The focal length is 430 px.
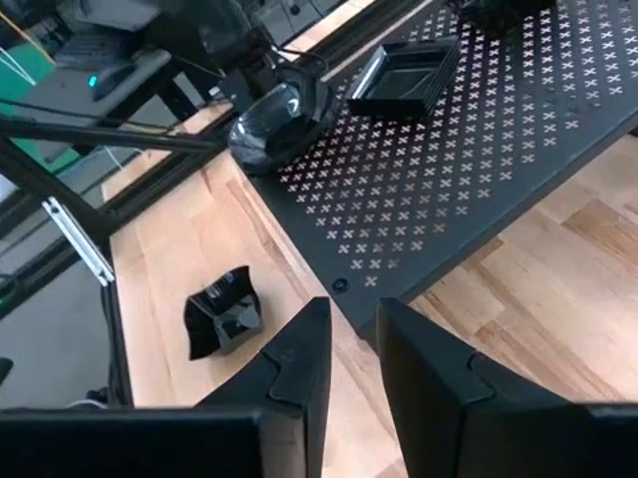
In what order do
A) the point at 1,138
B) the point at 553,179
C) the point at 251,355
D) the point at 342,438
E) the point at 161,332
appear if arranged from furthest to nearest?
1. the point at 1,138
2. the point at 161,332
3. the point at 251,355
4. the point at 342,438
5. the point at 553,179

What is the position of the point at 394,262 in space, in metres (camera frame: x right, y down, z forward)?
(0.042, 0.013, 0.239)

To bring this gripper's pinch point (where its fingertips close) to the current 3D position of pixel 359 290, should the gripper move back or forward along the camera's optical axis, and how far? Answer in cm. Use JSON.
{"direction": "forward", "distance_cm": 12.9}

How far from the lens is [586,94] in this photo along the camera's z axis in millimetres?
250

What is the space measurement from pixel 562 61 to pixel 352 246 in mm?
180

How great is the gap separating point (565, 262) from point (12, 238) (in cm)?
342.3

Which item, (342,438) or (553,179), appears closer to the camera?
(553,179)

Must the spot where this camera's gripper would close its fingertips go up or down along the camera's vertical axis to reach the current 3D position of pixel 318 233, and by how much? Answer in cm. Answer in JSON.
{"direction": "up", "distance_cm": 2.3}

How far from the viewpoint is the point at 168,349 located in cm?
49.9

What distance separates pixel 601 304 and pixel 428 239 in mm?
182

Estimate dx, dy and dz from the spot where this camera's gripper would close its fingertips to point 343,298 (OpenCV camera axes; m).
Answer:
(0.003, 0.014, 0.131)

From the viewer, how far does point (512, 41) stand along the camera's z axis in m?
0.308

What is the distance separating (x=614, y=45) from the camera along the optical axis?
26.3 centimetres

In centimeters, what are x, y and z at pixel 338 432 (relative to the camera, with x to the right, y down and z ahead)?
(1.6, 15.9, 35.4)

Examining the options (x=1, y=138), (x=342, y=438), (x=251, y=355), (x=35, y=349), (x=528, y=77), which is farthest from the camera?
(x=35, y=349)

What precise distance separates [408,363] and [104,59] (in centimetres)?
120.9

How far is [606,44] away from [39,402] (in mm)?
2139

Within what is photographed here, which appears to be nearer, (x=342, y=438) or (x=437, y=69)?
(x=437, y=69)

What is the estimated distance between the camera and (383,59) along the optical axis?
32.3 cm

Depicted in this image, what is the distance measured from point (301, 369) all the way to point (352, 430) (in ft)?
1.029

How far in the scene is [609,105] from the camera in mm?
239

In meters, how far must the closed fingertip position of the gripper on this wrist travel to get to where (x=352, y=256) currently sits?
0.146

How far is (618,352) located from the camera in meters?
0.300

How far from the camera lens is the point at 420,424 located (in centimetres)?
7.5

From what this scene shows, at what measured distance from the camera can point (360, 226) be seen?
10.51 inches

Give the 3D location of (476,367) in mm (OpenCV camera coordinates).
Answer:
(25, 20, 69)

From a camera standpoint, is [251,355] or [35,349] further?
[35,349]
